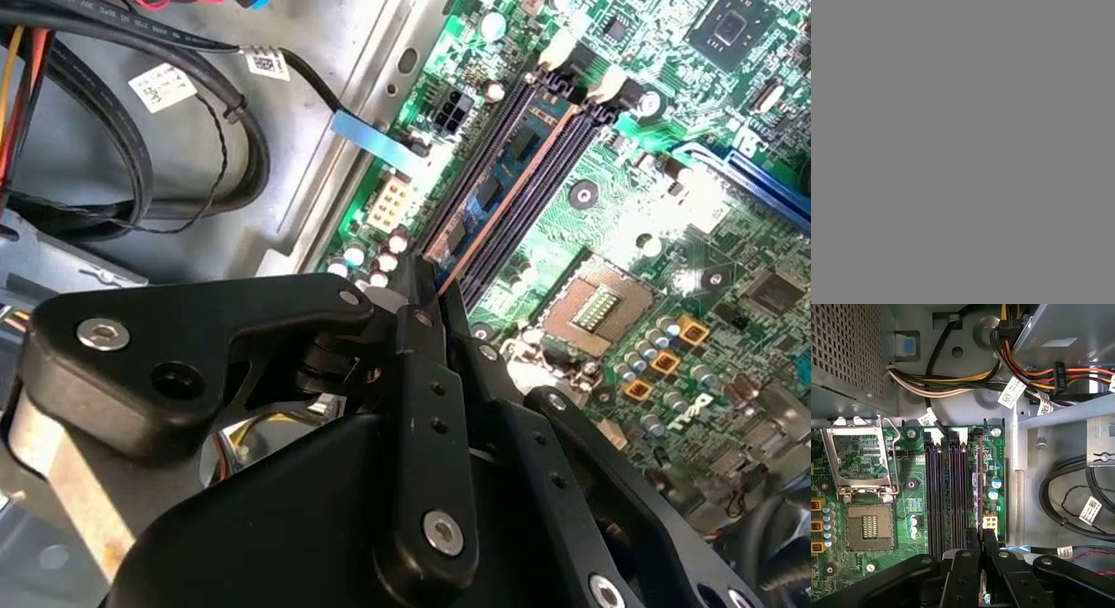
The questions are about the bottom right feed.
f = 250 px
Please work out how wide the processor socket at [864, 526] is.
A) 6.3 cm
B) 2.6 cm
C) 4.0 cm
C
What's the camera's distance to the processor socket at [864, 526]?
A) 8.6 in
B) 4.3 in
A
